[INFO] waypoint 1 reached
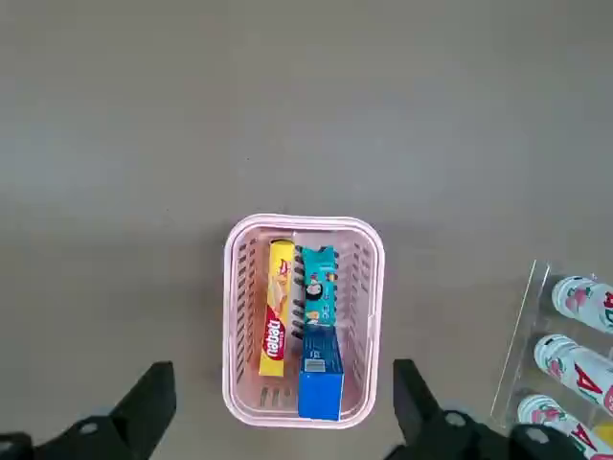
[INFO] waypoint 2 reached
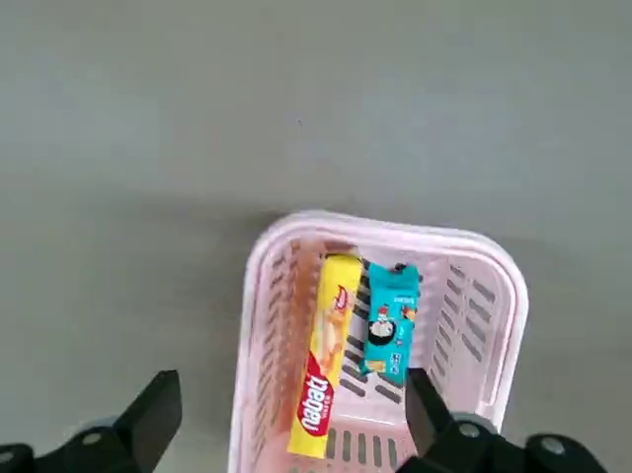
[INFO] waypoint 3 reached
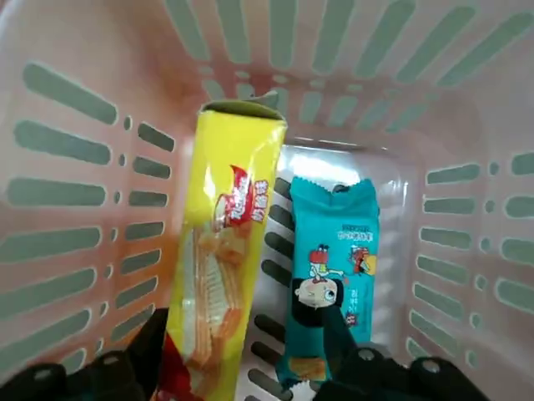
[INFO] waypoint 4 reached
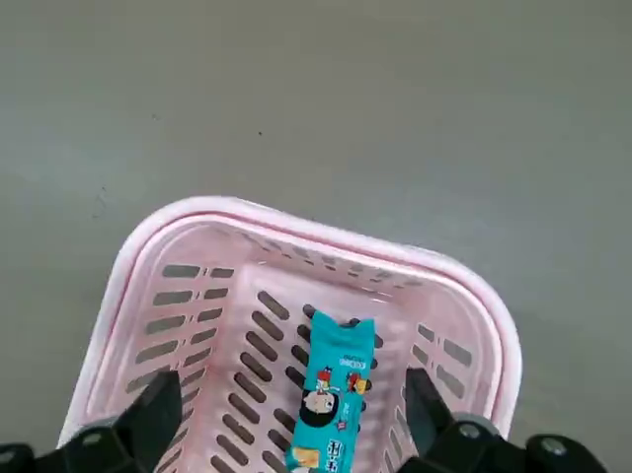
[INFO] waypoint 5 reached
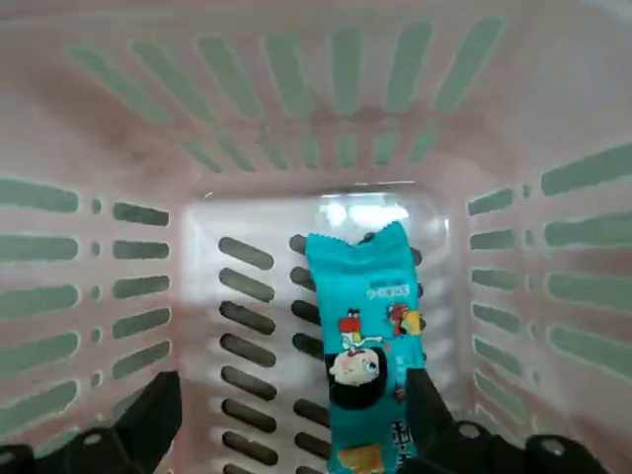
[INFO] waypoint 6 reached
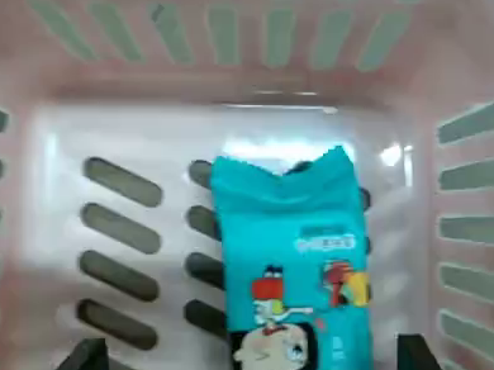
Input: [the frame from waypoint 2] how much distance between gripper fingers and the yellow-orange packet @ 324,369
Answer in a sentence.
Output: The yellow-orange packet @ 324,369 lies roughly 19.6 centimeters from the fingertips.
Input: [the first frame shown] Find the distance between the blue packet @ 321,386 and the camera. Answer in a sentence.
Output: The distance from the camera to the blue packet @ 321,386 comes out to 45.4 centimeters.
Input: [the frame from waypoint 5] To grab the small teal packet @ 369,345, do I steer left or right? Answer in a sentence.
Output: Relative to my fingers, the small teal packet @ 369,345 is on my right.
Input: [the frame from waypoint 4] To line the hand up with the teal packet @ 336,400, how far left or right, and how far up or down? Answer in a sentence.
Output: To point right at the teal packet @ 336,400, I need to shift 2.2 centimeters to the right and 8.1 centimeters down.
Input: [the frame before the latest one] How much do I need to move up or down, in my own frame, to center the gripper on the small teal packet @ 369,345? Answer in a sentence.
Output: In the wrist view, the vertical jog that puts the tool tip in line with the small teal packet @ 369,345 is 0.4 centimeters up.
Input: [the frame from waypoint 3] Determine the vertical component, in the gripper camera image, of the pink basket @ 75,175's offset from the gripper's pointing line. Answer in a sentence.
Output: The vertical component of the pink basket @ 75,175's offset from the gripper axis, in the wrist image, is 6.8 centimeters up.
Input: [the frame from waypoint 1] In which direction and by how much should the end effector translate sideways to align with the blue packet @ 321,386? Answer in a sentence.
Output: Measured sideways from the fingers, the position of the blue packet @ 321,386 is 2.4 centimeters to the right.
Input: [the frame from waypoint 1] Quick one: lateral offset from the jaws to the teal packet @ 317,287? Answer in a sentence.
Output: The horizontal offset in the image from the tool tip to the teal packet @ 317,287 is 2.2 centimeters to the right.
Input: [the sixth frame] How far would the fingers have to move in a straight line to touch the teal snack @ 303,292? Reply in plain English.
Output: Straight-line range from the fingertips to the teal snack @ 303,292: 2.1 centimeters.
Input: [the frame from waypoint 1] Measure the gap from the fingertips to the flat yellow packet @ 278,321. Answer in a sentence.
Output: The Euclidean distance from the gripper fingertips to the flat yellow packet @ 278,321 is 37.8 centimeters.
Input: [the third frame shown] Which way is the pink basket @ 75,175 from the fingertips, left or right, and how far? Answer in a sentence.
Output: Centering the tool tip on the pink basket @ 75,175 calls for a sideways translation of 6.0 centimeters to the left.
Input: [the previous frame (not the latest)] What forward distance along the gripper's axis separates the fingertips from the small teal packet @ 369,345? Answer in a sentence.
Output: Along the tool axis, the small teal packet @ 369,345 sits beyond the tool tip by 1.9 centimeters.
